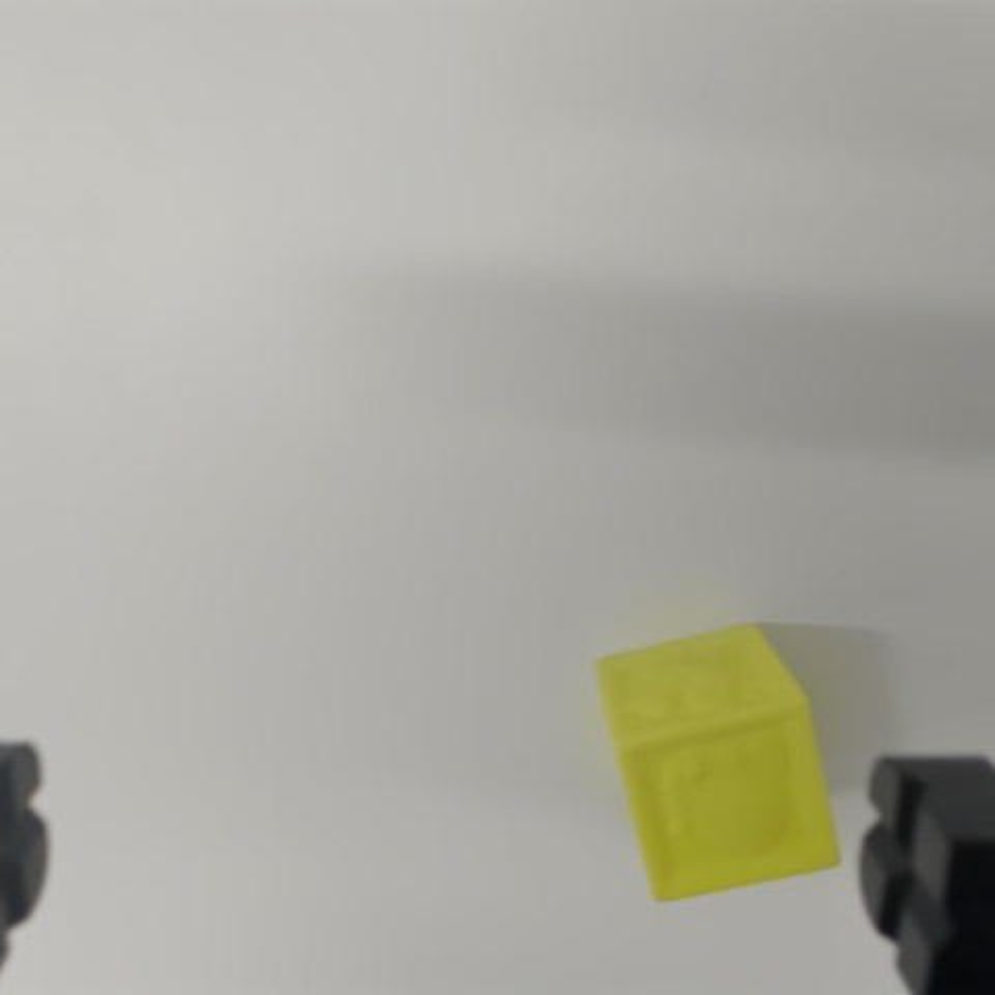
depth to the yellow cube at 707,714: 29.5 cm.
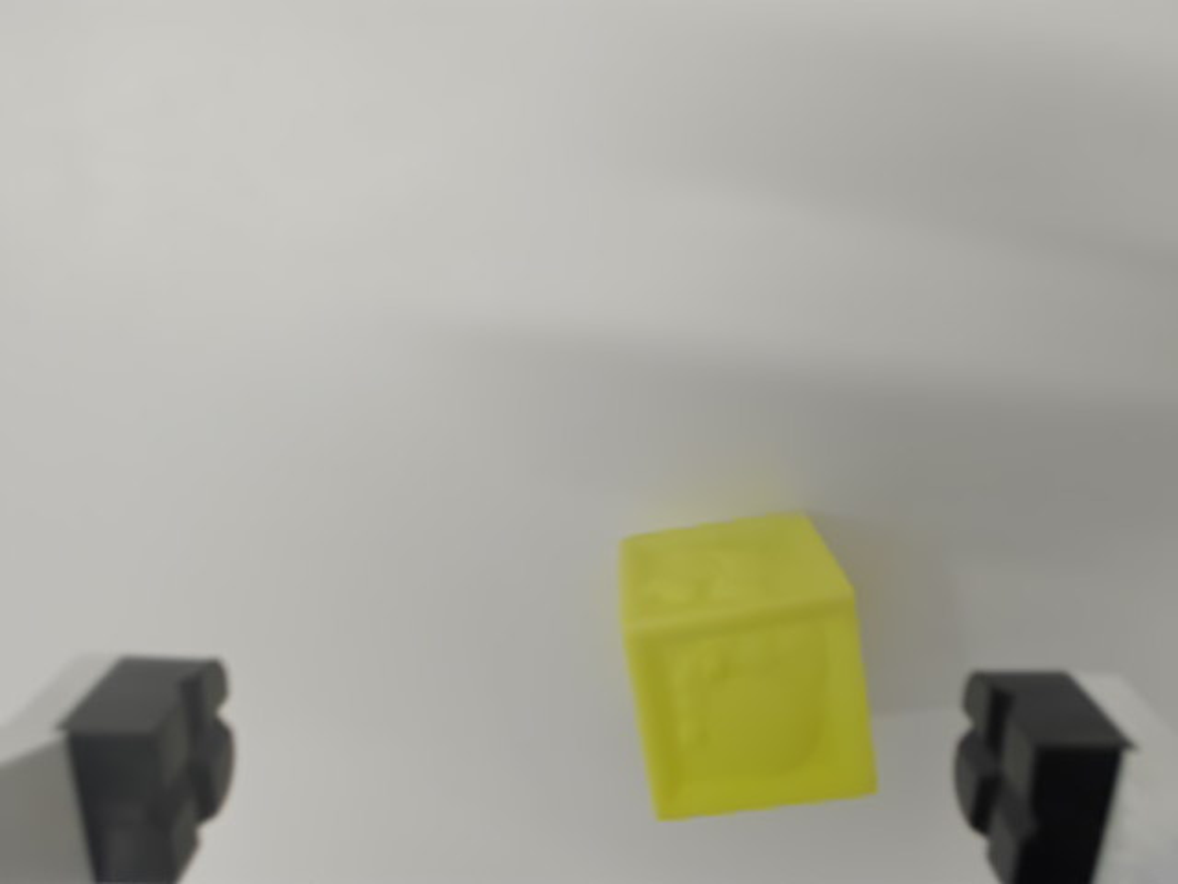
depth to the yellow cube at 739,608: 21.8 cm.
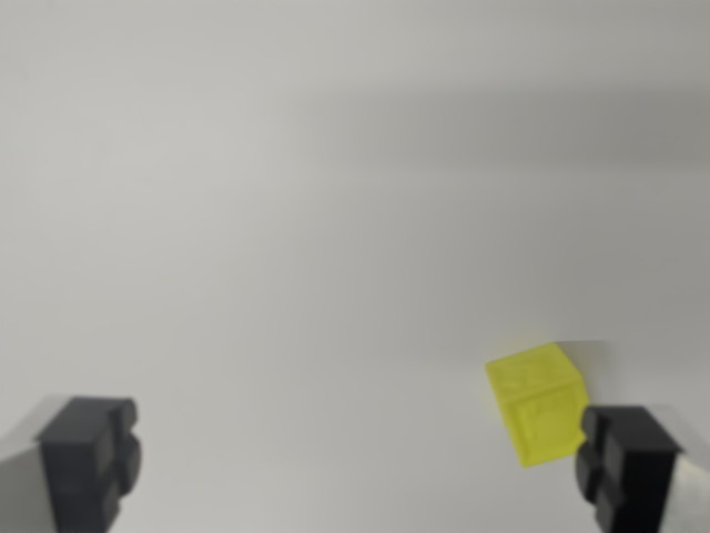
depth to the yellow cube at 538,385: 36.9 cm.
